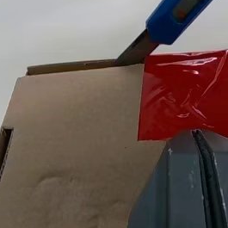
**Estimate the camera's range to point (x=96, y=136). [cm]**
11.5 cm

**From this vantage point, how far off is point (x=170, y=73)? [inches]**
5.1 in

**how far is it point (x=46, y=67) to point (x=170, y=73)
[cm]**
5.3 cm

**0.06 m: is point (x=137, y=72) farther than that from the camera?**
yes

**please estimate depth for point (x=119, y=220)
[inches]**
3.7 in

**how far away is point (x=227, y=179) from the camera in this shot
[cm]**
6.5 cm

